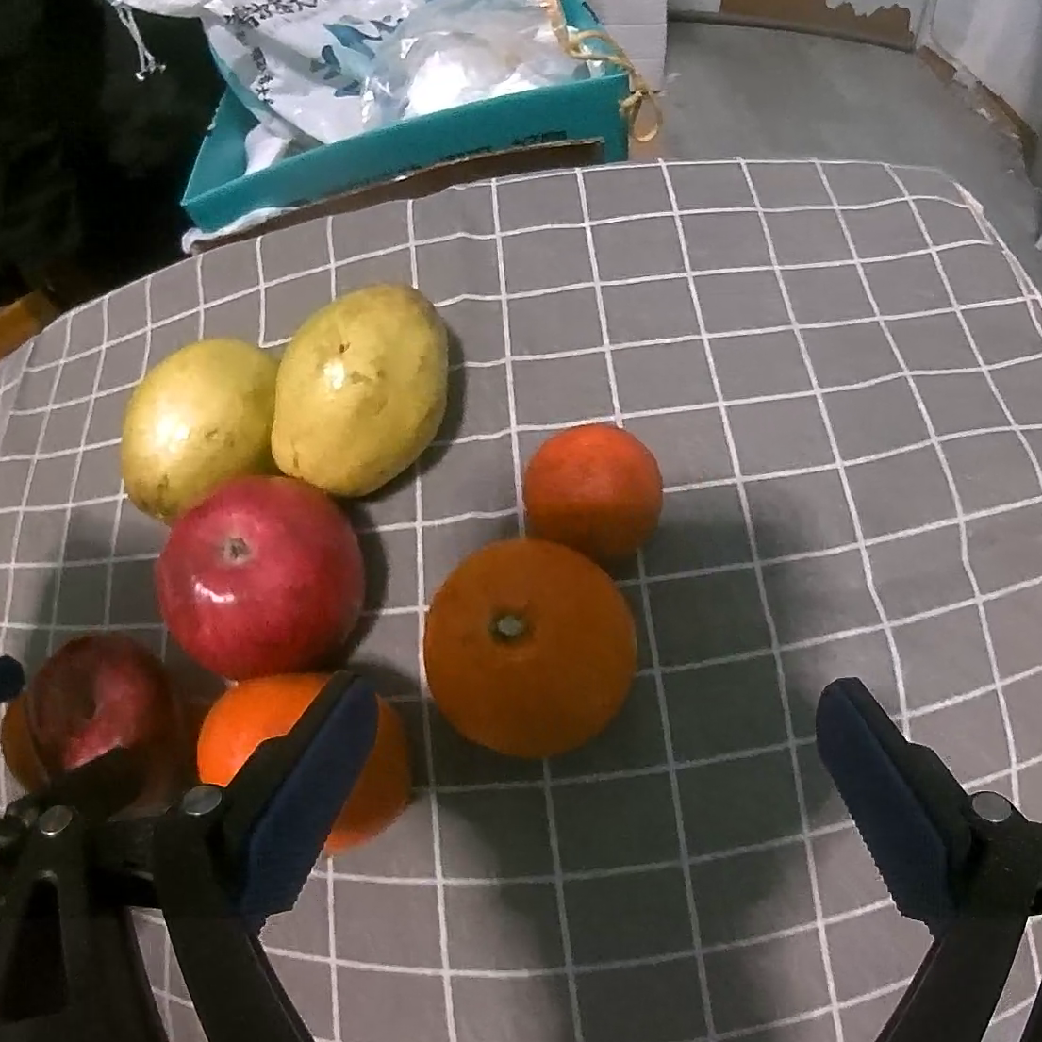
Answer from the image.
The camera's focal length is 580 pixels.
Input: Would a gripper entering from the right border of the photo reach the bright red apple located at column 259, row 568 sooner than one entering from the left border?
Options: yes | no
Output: no
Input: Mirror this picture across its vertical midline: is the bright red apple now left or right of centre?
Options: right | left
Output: right
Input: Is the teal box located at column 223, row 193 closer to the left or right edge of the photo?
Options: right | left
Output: left
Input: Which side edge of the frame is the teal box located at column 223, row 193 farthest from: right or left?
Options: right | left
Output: right
